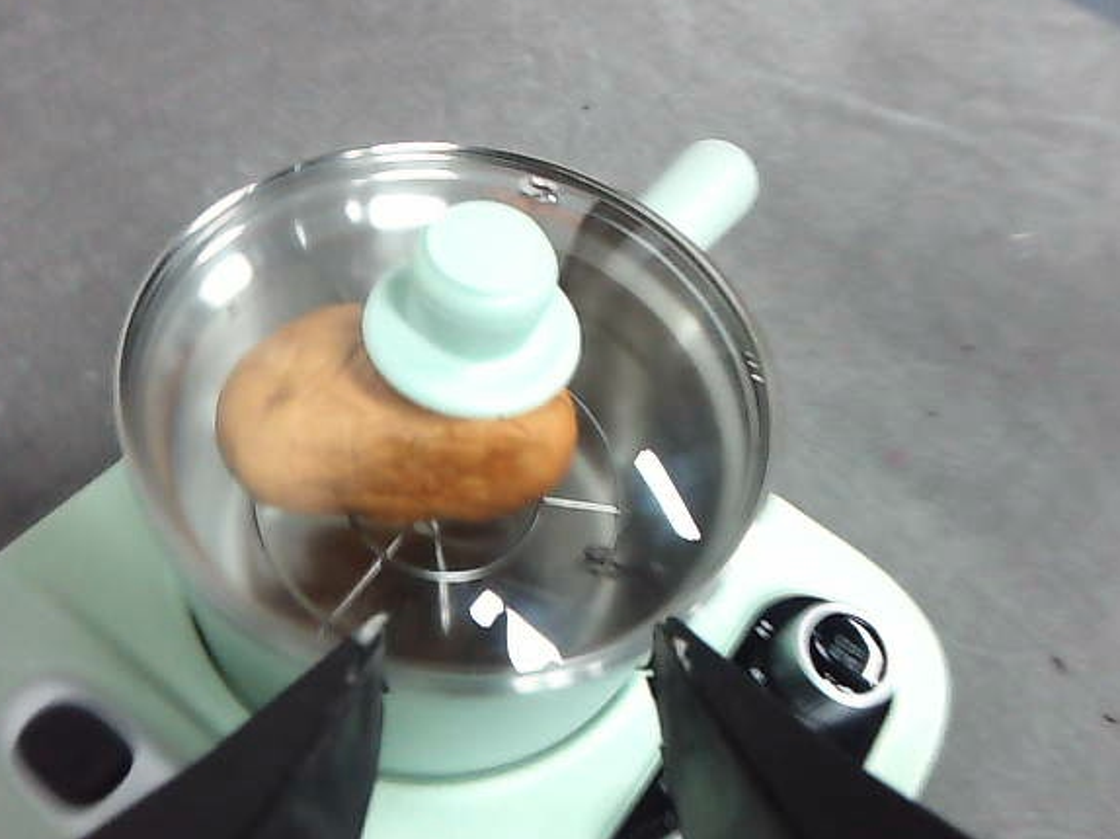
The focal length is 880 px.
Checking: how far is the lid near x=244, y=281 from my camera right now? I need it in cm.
23.0 cm.
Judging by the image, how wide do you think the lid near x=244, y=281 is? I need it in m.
0.154 m.
